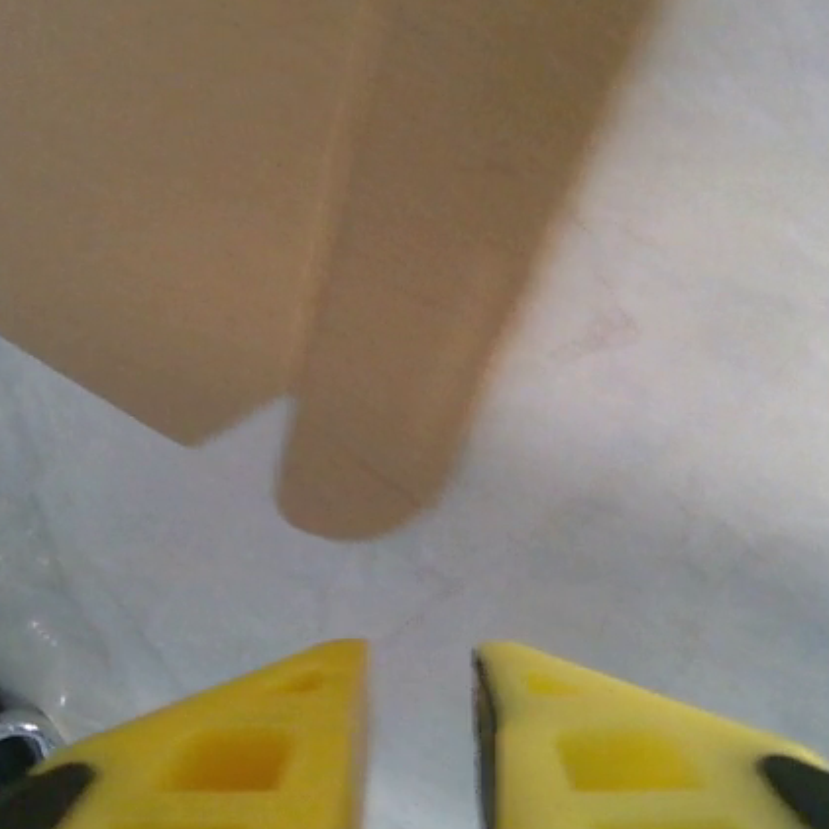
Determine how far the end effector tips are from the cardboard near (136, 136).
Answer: about 4.7 in
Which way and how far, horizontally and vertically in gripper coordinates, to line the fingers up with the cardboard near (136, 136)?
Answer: left by 2.2 in, up by 2.0 in
